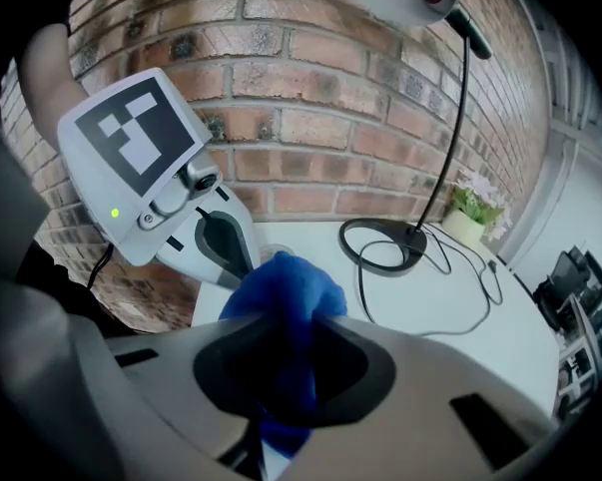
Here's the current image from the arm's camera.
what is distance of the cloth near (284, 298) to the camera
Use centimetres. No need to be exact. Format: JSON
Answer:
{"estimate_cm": 10}
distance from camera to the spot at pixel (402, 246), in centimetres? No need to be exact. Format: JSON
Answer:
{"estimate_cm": 25}
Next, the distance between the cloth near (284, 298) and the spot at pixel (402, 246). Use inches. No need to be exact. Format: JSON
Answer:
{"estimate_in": 10}
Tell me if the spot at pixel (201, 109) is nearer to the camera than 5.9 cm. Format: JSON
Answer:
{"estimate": false}
